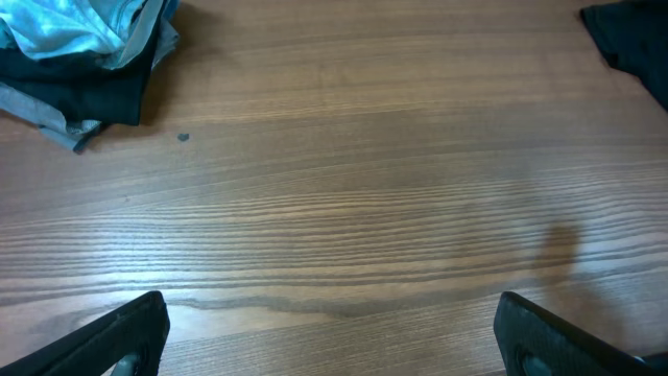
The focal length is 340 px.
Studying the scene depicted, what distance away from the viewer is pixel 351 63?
1.728ft

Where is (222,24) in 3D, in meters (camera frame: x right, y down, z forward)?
(-0.182, -0.268, 0.547)

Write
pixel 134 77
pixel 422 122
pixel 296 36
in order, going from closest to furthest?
pixel 134 77 → pixel 422 122 → pixel 296 36

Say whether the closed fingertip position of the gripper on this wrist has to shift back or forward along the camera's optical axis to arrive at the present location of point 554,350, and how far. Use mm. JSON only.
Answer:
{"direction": "back", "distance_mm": 25}

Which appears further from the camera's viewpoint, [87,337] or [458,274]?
[458,274]

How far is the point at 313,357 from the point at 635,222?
43.8cm

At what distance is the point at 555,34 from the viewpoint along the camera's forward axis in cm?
58.3

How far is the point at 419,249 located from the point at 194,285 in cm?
25.7

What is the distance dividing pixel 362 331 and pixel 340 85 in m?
0.340

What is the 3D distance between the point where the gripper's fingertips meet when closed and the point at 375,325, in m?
0.292

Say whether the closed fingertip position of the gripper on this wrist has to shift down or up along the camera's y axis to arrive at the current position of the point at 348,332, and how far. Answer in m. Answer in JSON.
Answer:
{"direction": "down", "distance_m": 0.118}

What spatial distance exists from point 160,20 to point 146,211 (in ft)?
0.870

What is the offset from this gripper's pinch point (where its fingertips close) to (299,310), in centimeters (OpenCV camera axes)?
(-3.7, 9.7, 26.8)

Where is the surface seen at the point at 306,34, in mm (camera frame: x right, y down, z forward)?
(-46, -250, 548)

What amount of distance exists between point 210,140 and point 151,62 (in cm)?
13.5

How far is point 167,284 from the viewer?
36.8 cm

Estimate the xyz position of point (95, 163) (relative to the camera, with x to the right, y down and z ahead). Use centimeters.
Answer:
(-30.4, -3.3, 42.7)

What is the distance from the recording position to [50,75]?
1.227 ft

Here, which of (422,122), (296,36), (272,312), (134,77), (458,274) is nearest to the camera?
(272,312)

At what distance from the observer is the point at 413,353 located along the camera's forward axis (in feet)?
1.154

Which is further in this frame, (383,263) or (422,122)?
(422,122)

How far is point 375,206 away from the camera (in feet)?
1.384

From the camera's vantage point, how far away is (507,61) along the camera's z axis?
0.548 metres

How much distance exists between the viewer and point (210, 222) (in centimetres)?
40.1

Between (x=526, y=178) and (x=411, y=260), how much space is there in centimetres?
20.3

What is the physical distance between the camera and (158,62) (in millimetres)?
495

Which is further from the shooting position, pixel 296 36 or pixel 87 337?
pixel 296 36
